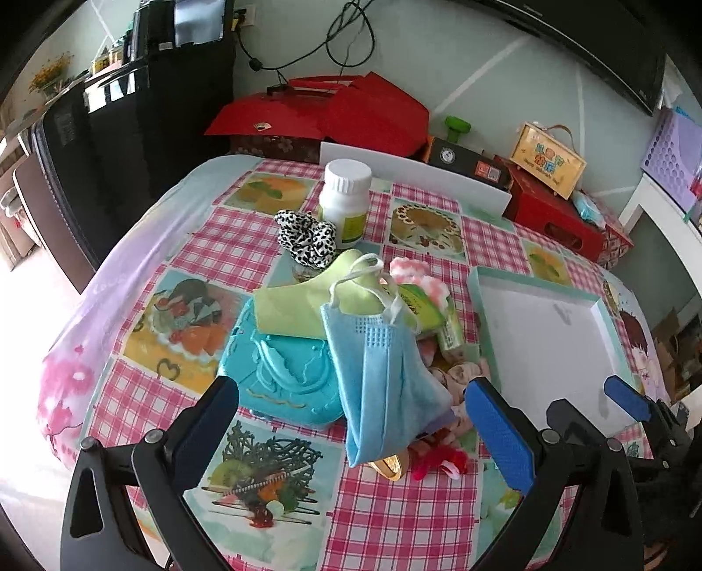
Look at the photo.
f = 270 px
- Please determine whether the surface at (301, 332) is closer to the camera than the surface at (397, 134). Write 1 for yes and 0 for no.
= 1
- what is distance of the surface at (423, 432) to the camera
Give it in inches. Just the number.
= 6
- Checking: how far is the surface at (193, 133) from my camera right now (inches)? Just the number.
= 19
- Would the surface at (449, 413) be farther from the viewpoint than the surface at (338, 214)? Write 1 for yes and 0 for no.
= 0
- Distance of the surface at (413, 238) from the lens (inches)? Just the number.
= 14
